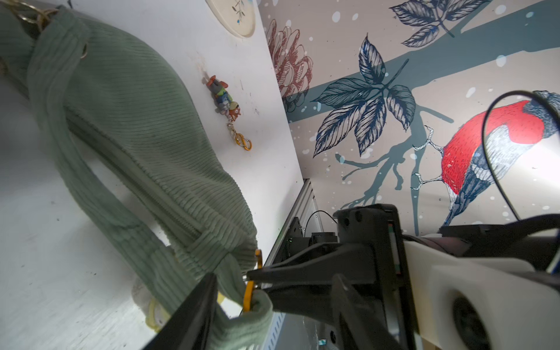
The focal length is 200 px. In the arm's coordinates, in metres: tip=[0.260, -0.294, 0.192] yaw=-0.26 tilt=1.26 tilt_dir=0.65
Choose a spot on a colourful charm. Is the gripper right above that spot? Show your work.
Colourful charm: pixel (224, 98)
Where the gripper would land: (276, 282)
Gap right in the image ≈ 0.107 m (as if seen from straight overhead; perspective puts the point's pixel left of the landing spot)
Gap up in the image ≈ 0.250 m
Image right, in the arm's axes = (cos(yaw), sin(yaw)) = (cos(-0.26), sin(-0.26)) = (0.966, -0.257)
Image up, in the arm's axes = (-sin(yaw), cos(yaw)) = (0.257, 0.966)
Move = gap right × image right + gap up × image up = 0.107 × (0.966, -0.257) + 0.250 × (0.257, 0.966) = (0.168, 0.214) m
Target = tip + move = (0.260, -0.294) + (0.168, 0.214) = (0.428, -0.080) m
Distance to move = √(0.168² + 0.214²) = 0.272 m
Lined up (within 0.02 m)? 0.272 ≥ 0.02, so no
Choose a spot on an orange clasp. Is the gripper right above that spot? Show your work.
Orange clasp: pixel (249, 295)
Where the gripper would land: (276, 282)
Gap right in the image ≈ 0.016 m (as if seen from straight overhead; perspective puts the point's pixel left of the landing spot)
Gap up in the image ≈ -0.009 m
Image right, in the arm's axes = (cos(yaw), sin(yaw)) = (cos(-0.26), sin(-0.26)) = (0.966, -0.257)
Image up, in the arm's axes = (-sin(yaw), cos(yaw)) = (0.257, 0.966)
Move = gap right × image right + gap up × image up = 0.016 × (0.966, -0.257) + (-0.009) × (0.257, 0.966) = (0.013, -0.013) m
Target = tip + move = (0.260, -0.294) + (0.013, -0.013) = (0.273, -0.307) m
Distance to move = √(0.013² + (-0.013)²) = 0.018 m
Lined up (within 0.02 m)? 0.018 < 0.02, so yes
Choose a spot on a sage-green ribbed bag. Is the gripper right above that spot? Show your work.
Sage-green ribbed bag: pixel (136, 127)
Where the gripper would land: (276, 282)
Gap right in the image ≈ -0.012 m
Gap up in the image ≈ 0.123 m
Image right, in the arm's axes = (cos(yaw), sin(yaw)) = (cos(-0.26), sin(-0.26)) = (0.966, -0.257)
Image up, in the arm's axes = (-sin(yaw), cos(yaw)) = (0.257, 0.966)
Move = gap right × image right + gap up × image up = -0.012 × (0.966, -0.257) + 0.123 × (0.257, 0.966) = (0.020, 0.122) m
Target = tip + move = (0.260, -0.294) + (0.020, 0.122) = (0.280, -0.172) m
Distance to move = √(0.020² + 0.122²) = 0.124 m
Lined up (within 0.02 m)? 0.124 ≥ 0.02, so no
